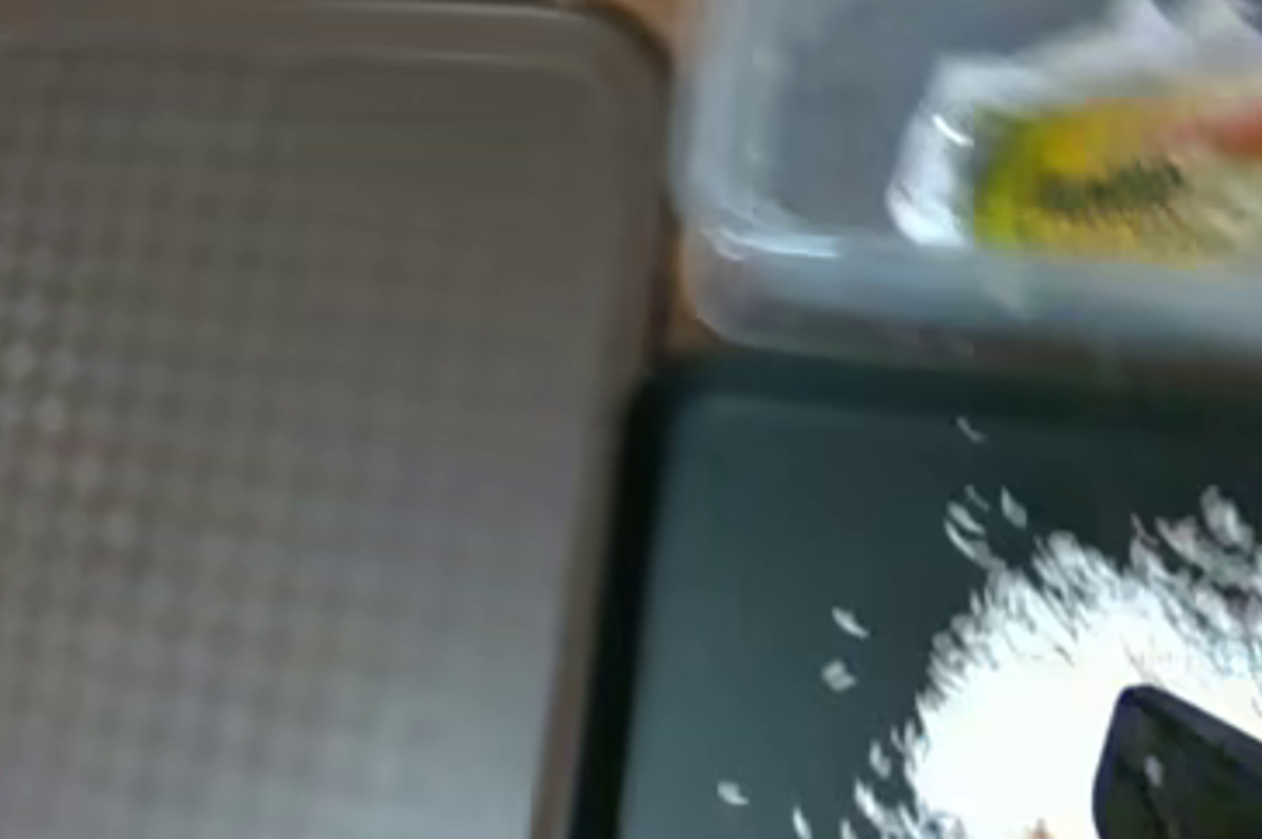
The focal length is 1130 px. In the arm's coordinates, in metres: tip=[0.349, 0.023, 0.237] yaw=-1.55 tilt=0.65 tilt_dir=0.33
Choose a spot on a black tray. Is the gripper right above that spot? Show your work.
Black tray: at (795, 459)
Spot straight below the gripper: (711, 651)
Error right in the image ≈ 0.026 m
Error up in the image ≈ 0.056 m
Image right, in the arm's axes = (cos(yaw), sin(yaw)) = (cos(-1.55), sin(-1.55)) = (0.021, -1.000)
Image up, in the arm's axes = (-sin(yaw), cos(yaw)) = (1.000, 0.021)
Move = error right · image right + error up · image up = 0.026 · (0.021, -1.000) + 0.056 · (1.000, 0.021) = (0.057, -0.025) m
Goal = tip + move = (0.349, 0.023) + (0.057, -0.025) = (0.406, -0.002) m
Distance to move = √(0.057² + (-0.025)²) = 0.062 m
Lined up (within 0.02 m)? 0.062 ≥ 0.02, so no
